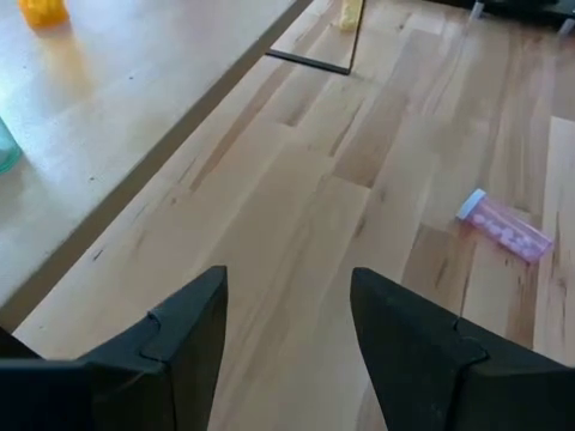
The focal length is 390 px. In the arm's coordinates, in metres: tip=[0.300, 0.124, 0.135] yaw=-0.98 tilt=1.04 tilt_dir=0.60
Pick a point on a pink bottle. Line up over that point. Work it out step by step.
Pink bottle: at (480, 211)
Spot straight below the gripper: (285, 414)
Error right in the image ≈ 0.154 m
Error up in the image ≈ 0.136 m
Image right, in the arm's axes = (cos(yaw), sin(yaw)) = (cos(-0.98), sin(-0.98)) = (0.557, -0.830)
Image up, in the arm's axes = (-sin(yaw), cos(yaw)) = (0.830, 0.557)
Move = error right · image right + error up · image up = 0.154 · (0.557, -0.830) + 0.136 · (0.830, 0.557) = (0.199, -0.052) m
Target = tip + move = (0.300, 0.124) + (0.199, -0.052) = (0.499, 0.072) m
Length of the move = √(0.199² + (-0.052)²) = 0.206 m
Lined up to begin with (within 0.02 m)? 0.206 ≥ 0.02, so no
